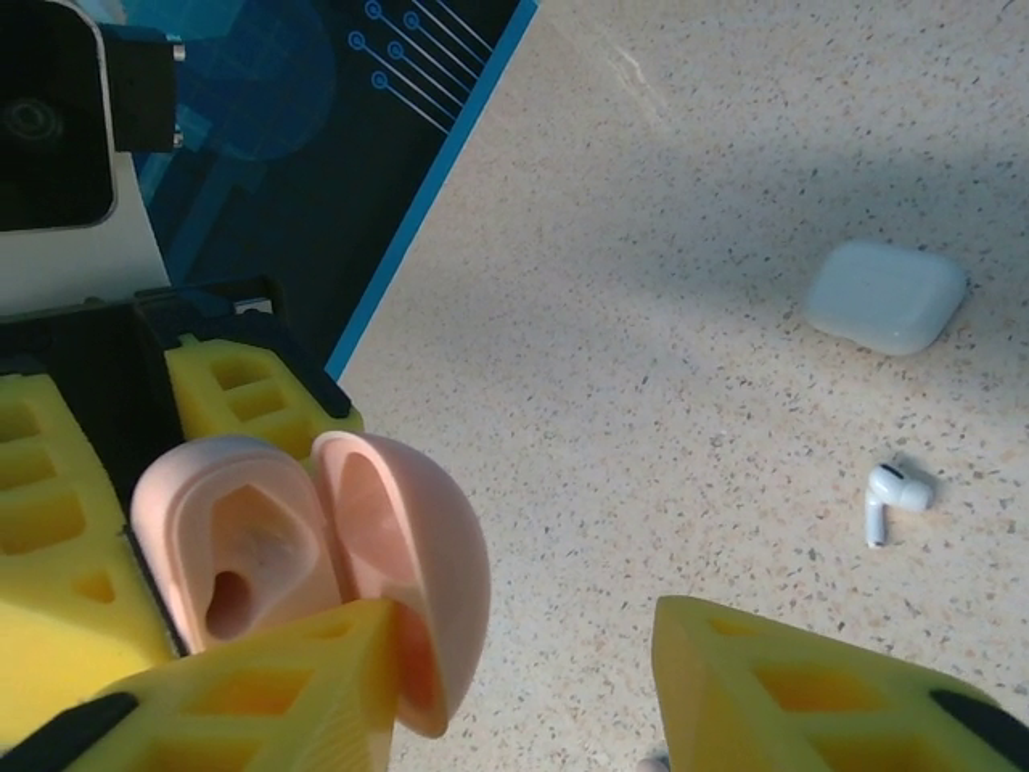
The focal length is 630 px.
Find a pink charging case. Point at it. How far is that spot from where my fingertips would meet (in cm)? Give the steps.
Where the fingertips would meet: pixel (526, 626), depth ≈ 9.3 cm
Pink charging case: pixel (227, 555), depth ≈ 8.3 cm
Forward = object depth - fingertip depth = 8.3 - 9.3 = -1.0 cm
Right of the fingertips ≈ -4.0 cm
Down from the fingertips ≈ -1.3 cm
Straight-line distance = sqrt(forward^2 + right^2 + down^2) = sqrt((-1.0)^2 + (-4.0)^2 + (-1.3)^2) = 4.3 cm
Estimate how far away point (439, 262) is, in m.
0.61
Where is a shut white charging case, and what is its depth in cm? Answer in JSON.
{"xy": [885, 296], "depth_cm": 25.8}
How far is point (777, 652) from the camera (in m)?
0.07
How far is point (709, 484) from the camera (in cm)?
30.7
